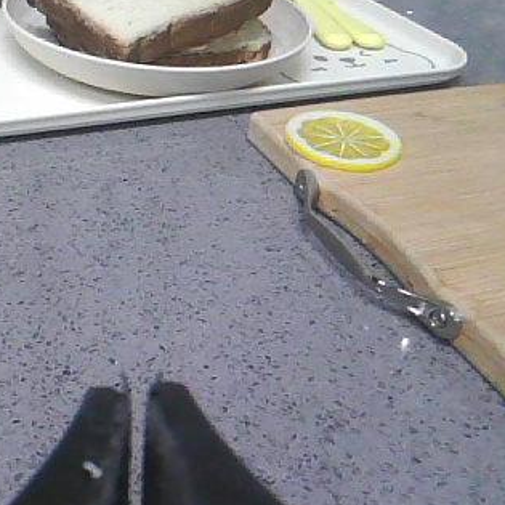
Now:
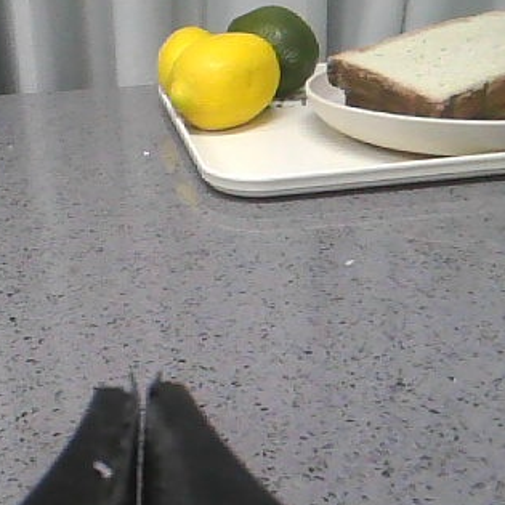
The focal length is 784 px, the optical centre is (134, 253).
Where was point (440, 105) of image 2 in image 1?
[126, 48]
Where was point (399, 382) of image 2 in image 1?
[66, 370]
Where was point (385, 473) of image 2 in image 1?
hidden
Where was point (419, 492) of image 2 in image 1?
hidden
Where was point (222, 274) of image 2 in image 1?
out of view
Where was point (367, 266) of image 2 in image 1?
[51, 231]
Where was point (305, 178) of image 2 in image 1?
out of view
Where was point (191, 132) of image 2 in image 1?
out of view
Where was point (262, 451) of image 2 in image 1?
out of view
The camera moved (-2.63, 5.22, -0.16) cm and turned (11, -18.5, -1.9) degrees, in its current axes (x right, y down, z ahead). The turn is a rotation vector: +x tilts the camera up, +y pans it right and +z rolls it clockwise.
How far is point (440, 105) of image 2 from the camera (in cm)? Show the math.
Match in image 1: (126, 48)
Lens distortion: small
With the camera's turn undone = (126, 48) rotated by (-11, 18.5, 1.9) degrees = (389, 202)
Shift in y = 202 − 105 = 97 px
Pixels from centre = 202 − 253 = -51 px
Depth = (focal length × move down − pixels from centre × move ahead) ÷ shift = (784 × 5.22 − (-51) × (-0.16)) ÷ 97 = (4092.48 − 8.16) ÷ 97 = 4084.32 ÷ 97 = 42.1 cm
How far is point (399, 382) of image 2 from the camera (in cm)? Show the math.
Match in image 1: (66, 370)
Lens distortion: small
With the camera's turn undone = (66, 370) rotated by (-11, 18.5, 1.9) degrees = (320, 539)
Shift in y = 539 − 382 = 157 px
Pixels from centre = 539 − 253 = 286 px
Depth = (focal length × move down − pixels from centre × move ahead) ÷ shift = (784 × 5.22 − 286 × (-0.16)) ÷ 157 = (4092.48 − (-45.76)) ÷ 157 = 4138.24 ÷ 157 = 26.4 cm
